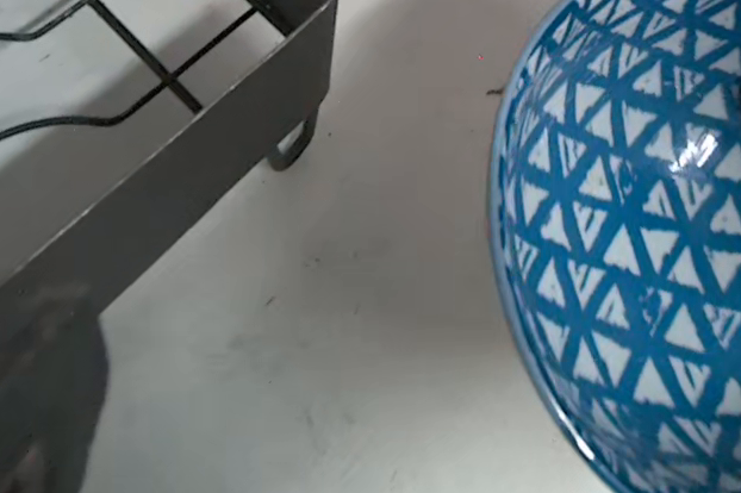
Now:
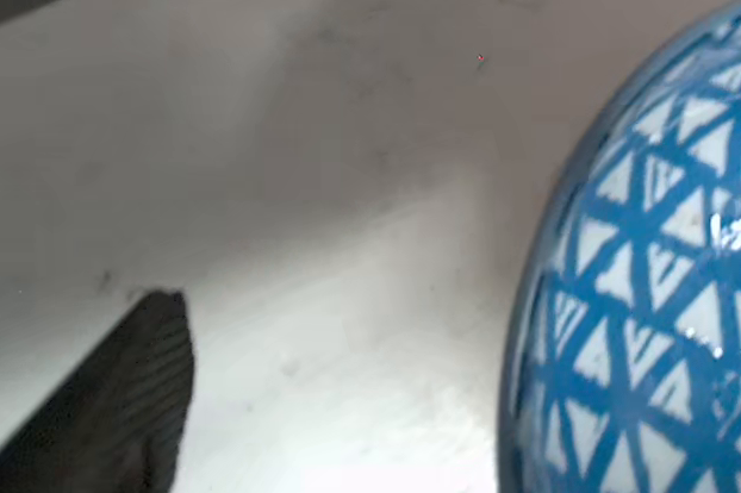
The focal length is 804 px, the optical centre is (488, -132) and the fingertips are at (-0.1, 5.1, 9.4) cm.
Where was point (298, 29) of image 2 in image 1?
[217, 345]
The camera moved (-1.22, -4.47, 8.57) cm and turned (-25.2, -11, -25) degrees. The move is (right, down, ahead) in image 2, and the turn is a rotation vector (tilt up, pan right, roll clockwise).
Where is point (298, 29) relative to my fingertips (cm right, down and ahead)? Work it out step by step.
In image 1: (217, 345)
Lens distortion: small, but non-square pixels can throw off triangulation
Estimated depth ≈ 16.1 cm
Right of the camera ≈ -3.8 cm
Down from the camera ≈ 3.0 cm
Offset = (right, down, depth) - fingertips = (-3.8, 3.0, 16.1) - (-0.1, 5.1, 9.4) = (-3.7, -2.1, 6.7) cm
Is that point where the fingertips would close? no
